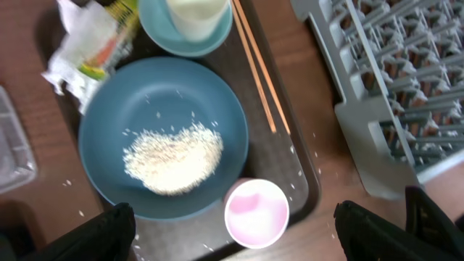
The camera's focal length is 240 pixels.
1. Treating the picture as a map oriented with south at the top, which is further south: the rice or the pink cup?
The rice.
2. An arrow drawn on the photo from the pink cup to the rice points which way horizontally, left or right?
Left.
3. If the pink cup and the rice were packed into a tray keeping their left-to-right order from the photo, which end would the pink cup go in, left or right?
Right.
4. If the photo were a map with north at the top, would the pink cup be south of the rice?
Yes.
